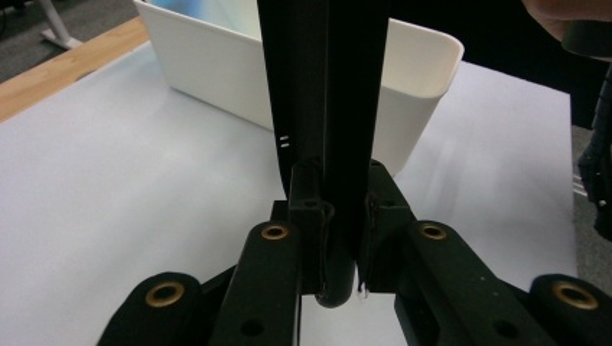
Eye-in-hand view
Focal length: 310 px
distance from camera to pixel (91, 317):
195 mm
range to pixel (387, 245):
79 mm
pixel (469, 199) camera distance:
273 mm
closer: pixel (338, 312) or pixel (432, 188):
pixel (338, 312)
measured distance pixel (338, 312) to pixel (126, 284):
143 mm
